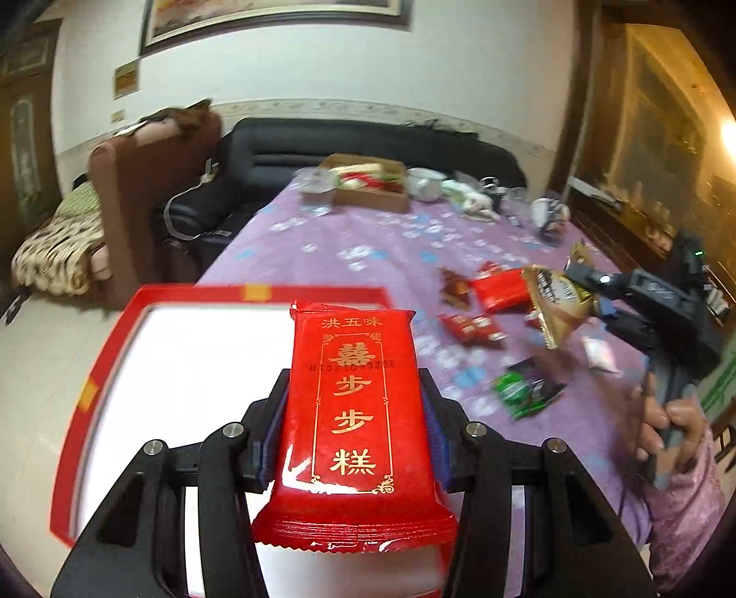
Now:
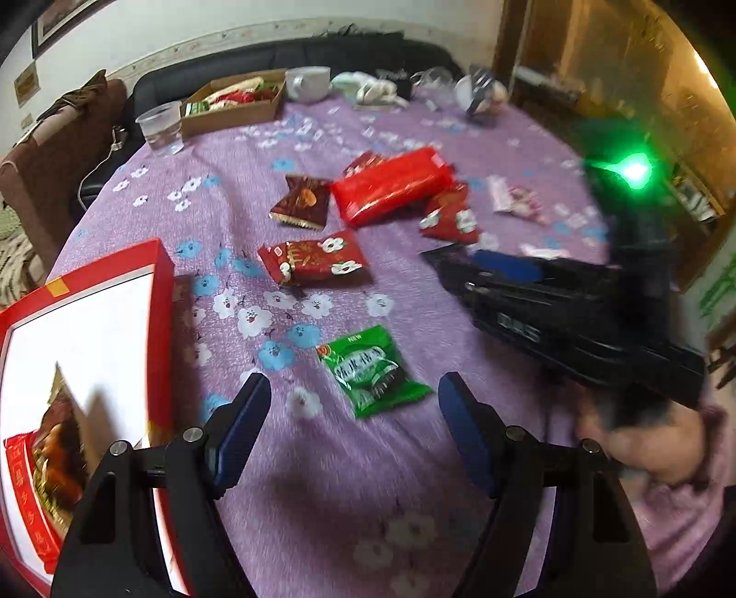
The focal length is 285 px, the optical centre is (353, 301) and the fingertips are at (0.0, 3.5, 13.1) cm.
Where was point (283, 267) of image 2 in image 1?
[466, 329]
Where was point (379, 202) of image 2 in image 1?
[506, 300]
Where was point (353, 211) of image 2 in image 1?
[489, 303]
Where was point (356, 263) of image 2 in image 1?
[502, 335]
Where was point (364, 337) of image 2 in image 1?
[510, 377]
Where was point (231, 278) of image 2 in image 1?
[427, 331]
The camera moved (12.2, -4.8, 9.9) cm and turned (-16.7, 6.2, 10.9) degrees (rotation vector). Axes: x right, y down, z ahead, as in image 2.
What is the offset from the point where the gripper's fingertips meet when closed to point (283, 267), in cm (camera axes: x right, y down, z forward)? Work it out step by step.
In image 1: (466, 329)
Lens distortion: too large to triangulate
Depth by eye ≈ 17.1 cm
Right of the camera = (x - centre x) · depth / focal length = (283 - 353) · 17.1 / 285 = -4.2 cm
Down from the camera = (y - centre y) · depth / focal length = (267 - 301) · 17.1 / 285 = -2.0 cm
Offset = (right, down, depth) - fingertips = (-4.2, -2.0, 17.1) - (0.0, 3.5, 13.1) = (-4.2, -5.5, 4.0) cm
Between the fingers? no
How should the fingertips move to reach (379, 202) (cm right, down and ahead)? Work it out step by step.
In image 1: (506, 300)
Lens distortion: too large to triangulate
Depth by eye ≈ 21.7 cm
Right of the camera ≈ 2.1 cm
Down from the camera ≈ -7.9 cm
Offset = (right, down, depth) - fingertips = (2.1, -7.9, 21.7) - (0.0, 3.5, 13.1) = (2.1, -11.4, 8.6) cm
Between the fingers? no
